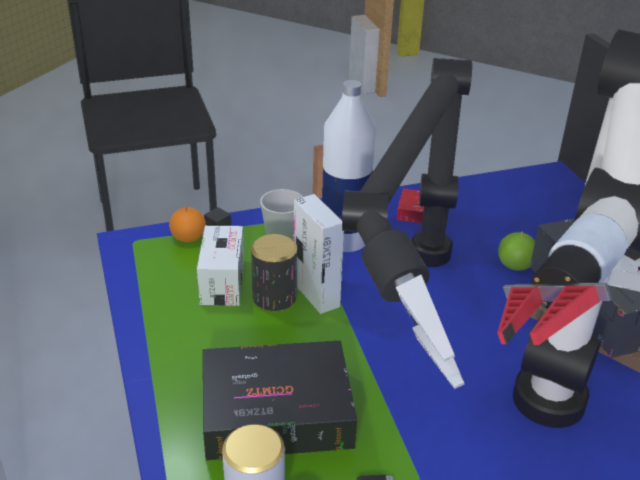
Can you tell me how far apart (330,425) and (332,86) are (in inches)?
131.67

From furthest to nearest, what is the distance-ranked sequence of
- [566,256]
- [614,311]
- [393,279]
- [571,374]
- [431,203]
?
1. [431,203]
2. [614,311]
3. [571,374]
4. [393,279]
5. [566,256]

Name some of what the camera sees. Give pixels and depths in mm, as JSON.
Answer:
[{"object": "box", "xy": [221, 265], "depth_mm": 1323}, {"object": "bottle", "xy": [347, 154], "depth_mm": 1373}]

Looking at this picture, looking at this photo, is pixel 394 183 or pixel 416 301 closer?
pixel 416 301

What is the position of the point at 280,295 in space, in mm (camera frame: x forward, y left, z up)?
(1327, 64, -90)

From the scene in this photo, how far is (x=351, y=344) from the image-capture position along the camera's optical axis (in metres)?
1.291

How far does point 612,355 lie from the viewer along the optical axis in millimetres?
1241

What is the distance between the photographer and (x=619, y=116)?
3.093ft

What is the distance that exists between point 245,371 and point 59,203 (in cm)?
237.2

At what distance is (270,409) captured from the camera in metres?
1.098

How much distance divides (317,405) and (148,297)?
409mm

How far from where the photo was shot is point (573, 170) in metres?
1.744

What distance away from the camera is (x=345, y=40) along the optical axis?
4777 millimetres

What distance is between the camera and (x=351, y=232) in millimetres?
1467

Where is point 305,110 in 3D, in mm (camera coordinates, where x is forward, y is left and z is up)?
(4031, 71, 637)

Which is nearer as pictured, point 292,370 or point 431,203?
point 292,370

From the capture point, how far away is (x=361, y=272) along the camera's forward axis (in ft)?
4.735

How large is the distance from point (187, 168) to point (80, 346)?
1.145 meters
